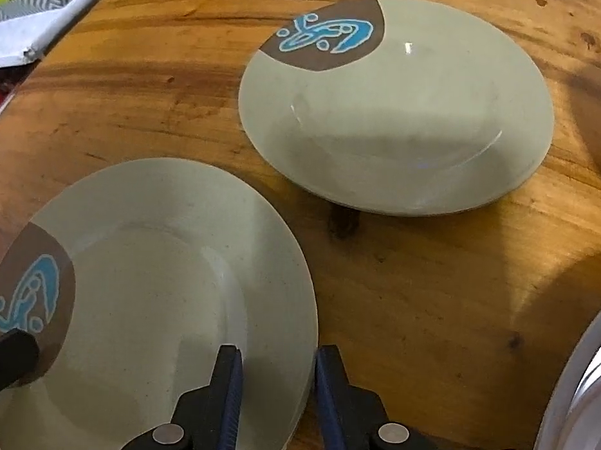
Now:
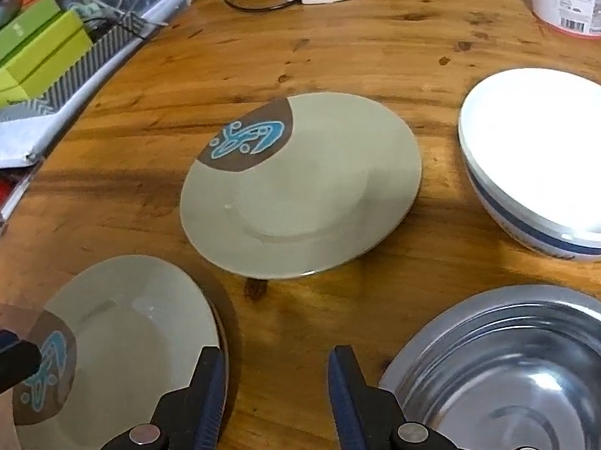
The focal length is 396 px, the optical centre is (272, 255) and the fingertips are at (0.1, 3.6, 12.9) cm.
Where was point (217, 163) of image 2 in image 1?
[287, 57]
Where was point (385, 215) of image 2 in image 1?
[518, 156]
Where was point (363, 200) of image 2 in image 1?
[484, 134]
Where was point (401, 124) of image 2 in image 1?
[524, 54]
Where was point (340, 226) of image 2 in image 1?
[460, 159]
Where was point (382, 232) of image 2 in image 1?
[515, 177]
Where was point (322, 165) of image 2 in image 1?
[427, 83]
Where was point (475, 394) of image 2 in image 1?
out of view
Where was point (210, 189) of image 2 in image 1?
[279, 88]
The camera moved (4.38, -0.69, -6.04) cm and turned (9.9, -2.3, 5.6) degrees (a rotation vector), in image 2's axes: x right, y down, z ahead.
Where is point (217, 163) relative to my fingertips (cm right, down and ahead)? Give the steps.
Same point in image 1: (287, 57)
Lens distortion: noticeable, but triangulation still works here
Corrected for the turn = (287, 57) rotated by (-9.9, 2.3, -5.6) degrees = (286, 135)
Shift in x = 286 - 217 = 69 px
Pixels from centre = 286 - 272 = 14 px
Depth = (focal length · move right - pixels from centre · move ahead) / shift = (396 · 4.38 - 14 · (-6.04)) / 69 = (1734.48 - (-84.56)) / 69 = 1819.04 / 69 = 26.4 cm
Right of the camera ≈ -3.8 cm
Down from the camera ≈ -6.2 cm
From the fingertips = (right, down, depth) - fingertips = (-3.8, -6.2, 26.4) - (0.1, 3.6, 12.9) = (-3.9, -9.8, 13.5) cm
Between the fingers? no
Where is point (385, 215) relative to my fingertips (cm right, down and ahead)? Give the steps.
Same point in image 1: (518, 156)
Lens distortion: too large to triangulate
Depth by eye ≈ 19.8 cm
Right of the camera = (x - centre x) · depth / focal length = (385 - 272) · 19.8 / 396 = 5.7 cm
Down from the camera = (y - centre y) · depth / focal length = (215 - 255) · 19.8 / 396 = -2.0 cm
From the fingertips = (right, down, depth) - fingertips = (5.7, -2.0, 19.8) - (0.1, 3.6, 12.9) = (5.6, -5.6, 6.9) cm
Between the fingers? no
